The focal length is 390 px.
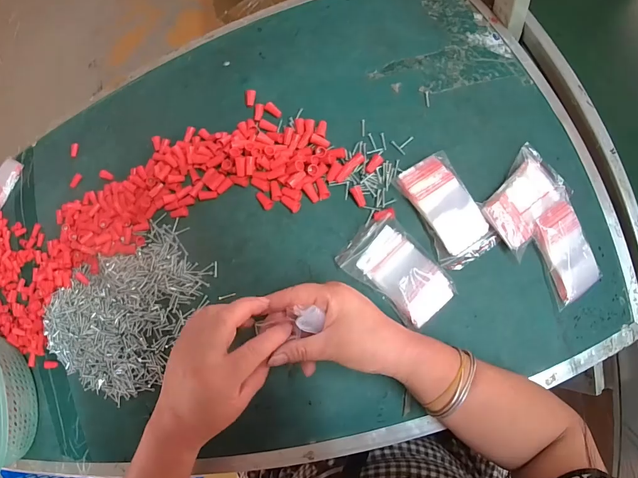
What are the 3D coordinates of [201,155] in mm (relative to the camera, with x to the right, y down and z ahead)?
(-138, -102, 443)

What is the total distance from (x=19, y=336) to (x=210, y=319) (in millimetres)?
389

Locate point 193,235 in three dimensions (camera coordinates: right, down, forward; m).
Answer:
(-0.147, -0.005, 0.438)

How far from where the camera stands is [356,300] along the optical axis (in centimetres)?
31.0

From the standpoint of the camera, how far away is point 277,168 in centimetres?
42.4

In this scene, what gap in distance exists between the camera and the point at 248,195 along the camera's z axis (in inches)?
17.05

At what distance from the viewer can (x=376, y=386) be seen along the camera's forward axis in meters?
0.36

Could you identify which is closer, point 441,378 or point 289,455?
point 441,378

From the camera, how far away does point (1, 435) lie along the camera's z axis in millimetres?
306

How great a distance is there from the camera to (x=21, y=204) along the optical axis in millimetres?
515

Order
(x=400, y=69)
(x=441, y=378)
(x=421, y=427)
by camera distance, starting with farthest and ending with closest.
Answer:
(x=400, y=69) > (x=421, y=427) > (x=441, y=378)

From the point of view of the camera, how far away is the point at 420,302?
36.8cm

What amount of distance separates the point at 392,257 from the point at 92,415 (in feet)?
1.38

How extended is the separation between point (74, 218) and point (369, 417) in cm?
46.4

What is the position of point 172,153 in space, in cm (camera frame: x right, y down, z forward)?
(-18.2, -11.1, 45.6)

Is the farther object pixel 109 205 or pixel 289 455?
pixel 109 205

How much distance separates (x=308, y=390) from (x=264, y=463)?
0.315 feet

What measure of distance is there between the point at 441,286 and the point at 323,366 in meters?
0.14

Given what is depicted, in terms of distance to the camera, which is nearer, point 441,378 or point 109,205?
point 441,378

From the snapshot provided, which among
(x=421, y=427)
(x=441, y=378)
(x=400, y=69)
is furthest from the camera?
(x=400, y=69)

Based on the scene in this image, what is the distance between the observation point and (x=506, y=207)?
1.193ft

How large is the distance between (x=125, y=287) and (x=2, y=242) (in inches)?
12.16

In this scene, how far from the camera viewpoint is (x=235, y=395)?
280mm
